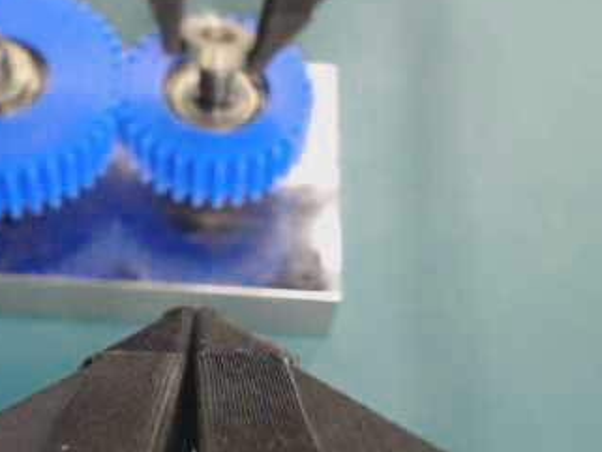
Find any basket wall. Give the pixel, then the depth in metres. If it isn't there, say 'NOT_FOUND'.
NOT_FOUND
